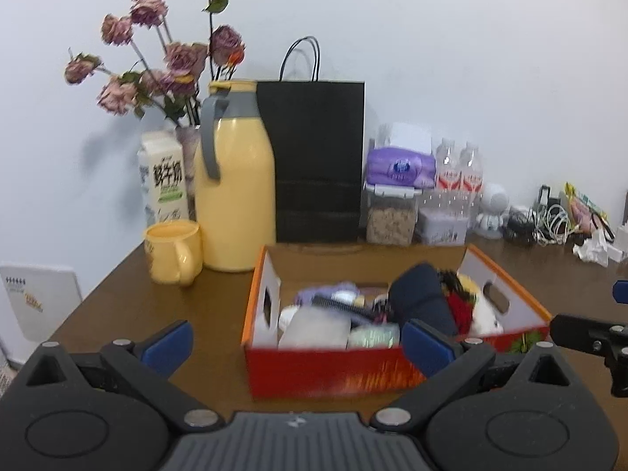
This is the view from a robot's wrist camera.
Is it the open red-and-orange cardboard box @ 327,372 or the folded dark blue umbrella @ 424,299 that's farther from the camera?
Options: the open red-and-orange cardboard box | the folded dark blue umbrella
the folded dark blue umbrella

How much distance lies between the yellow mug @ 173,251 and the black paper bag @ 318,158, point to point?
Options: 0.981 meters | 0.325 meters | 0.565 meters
0.325 meters

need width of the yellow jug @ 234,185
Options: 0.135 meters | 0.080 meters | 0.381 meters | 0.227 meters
0.135 meters

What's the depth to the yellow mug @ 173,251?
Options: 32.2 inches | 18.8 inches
18.8 inches

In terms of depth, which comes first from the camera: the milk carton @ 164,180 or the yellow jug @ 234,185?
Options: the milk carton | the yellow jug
the yellow jug

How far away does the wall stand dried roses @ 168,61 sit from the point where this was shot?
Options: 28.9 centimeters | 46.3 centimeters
46.3 centimeters

